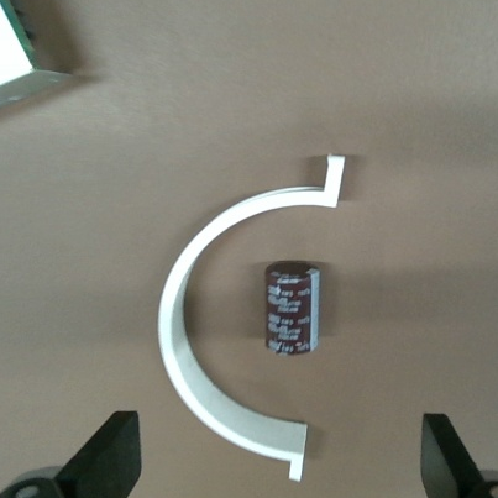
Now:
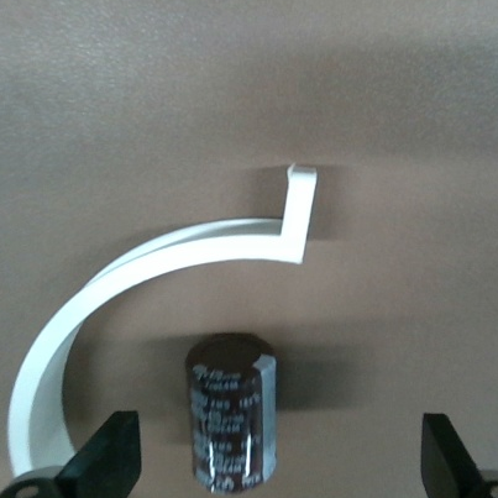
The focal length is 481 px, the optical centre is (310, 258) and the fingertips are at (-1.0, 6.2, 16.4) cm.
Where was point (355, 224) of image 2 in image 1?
[368, 190]
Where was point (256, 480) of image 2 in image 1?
[306, 348]
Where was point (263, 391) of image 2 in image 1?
[312, 288]
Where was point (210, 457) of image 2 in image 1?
[279, 330]
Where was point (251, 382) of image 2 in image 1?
[305, 280]
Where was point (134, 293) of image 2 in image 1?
[231, 234]
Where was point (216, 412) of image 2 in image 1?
[284, 298]
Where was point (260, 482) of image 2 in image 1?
[308, 350]
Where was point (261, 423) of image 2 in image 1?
[310, 309]
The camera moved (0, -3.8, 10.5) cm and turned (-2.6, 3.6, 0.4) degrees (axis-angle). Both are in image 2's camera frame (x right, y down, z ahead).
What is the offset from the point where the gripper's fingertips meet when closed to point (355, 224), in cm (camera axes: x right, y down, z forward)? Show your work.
Match in image 1: (368, 190)
Lens distortion: small
Corrected for the turn = (368, 190) rotated by (2.6, -3.6, -0.4) degrees = (337, 168)
Parallax in y = 168 - 224 = -56 px
Pixels from centre = 168 - 258 = -90 px
Depth = (focal length * move down - pixels from centre * move ahead) / parallax = (481 * (-3.8) - (-90) * 10.5) / (-56) = (-1827.8 - (-945)) / (-56) = -882.8 / (-56) = 15.8 cm
Right of the camera = (x - centre x) * depth / focal length = (355 - 310) * 15.8 / 481 = 1.5 cm
Down from the camera = (y - centre y) * depth / focal length = (224 - 258) * 15.8 / 481 = -1.1 cm
Offset = (right, down, depth) - fingertips = (1.5, -1.1, 15.8) - (-1.0, 6.2, 16.4) = (2.5, -7.3, -0.6) cm
Between the fingers? no
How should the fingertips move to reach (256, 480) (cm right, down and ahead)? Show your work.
Match in image 1: (306, 348)
Lens distortion: small
Corrected for the turn = (306, 348) rotated by (2.6, -3.6, -0.4) degrees = (276, 326)
Parallax in y = 326 - 480 = -154 px
Pixels from centre = 326 - 258 = 68 px
Depth = (focal length * move down - pixels from centre * move ahead) / parallax = (481 * (-3.8) - 68 * 10.5) / (-154) = (-1827.8 - 714) / (-154) = -2541.8 / (-154) = 16.5 cm
Right of the camera = (x - centre x) * depth / focal length = (256 - 310) * 16.5 / 481 = -1.9 cm
Down from the camera = (y - centre y) * depth / focal length = (480 - 258) * 16.5 / 481 = 7.6 cm
Offset = (right, down, depth) - fingertips = (-1.9, 7.6, 16.5) - (-1.0, 6.2, 16.4) = (-0.9, 1.4, 0.1) cm
Between the fingers? maybe
